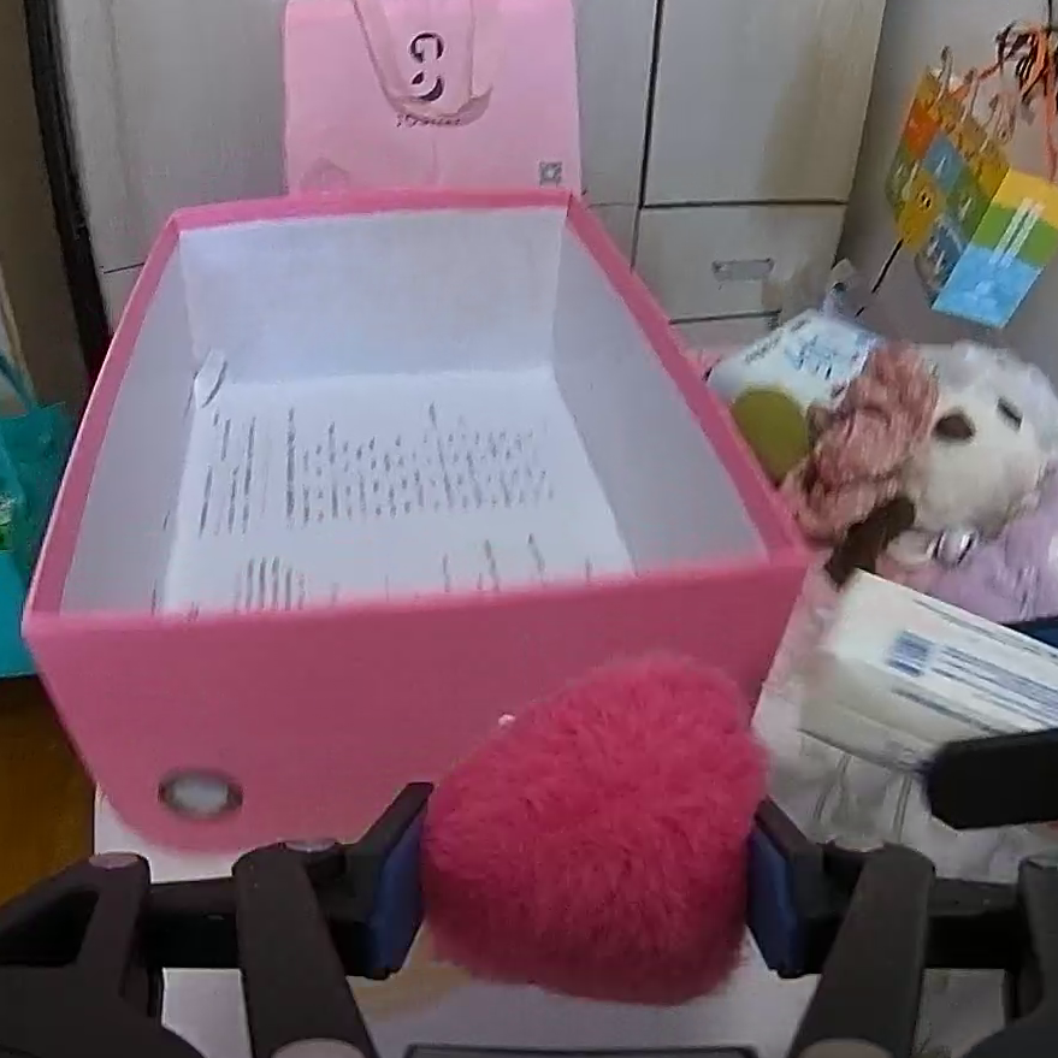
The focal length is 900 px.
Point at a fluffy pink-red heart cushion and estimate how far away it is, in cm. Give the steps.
Location: (595, 821)
Opposite edges: (430, 802), (750, 843)
Apparent size = √((750 - 430)² + (843 - 802)²) = 323 px
Real size ≈ 4.8 cm
Depth = focal length × real size / apparent size = 900 × 4.8 / 323 = 13.4 cm
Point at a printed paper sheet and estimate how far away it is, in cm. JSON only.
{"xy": [386, 490], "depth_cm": 40.3}
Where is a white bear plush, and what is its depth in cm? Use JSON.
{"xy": [974, 442], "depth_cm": 38.4}
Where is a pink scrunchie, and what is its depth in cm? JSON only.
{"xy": [866, 430], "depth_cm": 38.2}
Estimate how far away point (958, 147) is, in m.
0.834
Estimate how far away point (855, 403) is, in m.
0.399
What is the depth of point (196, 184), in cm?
89.8
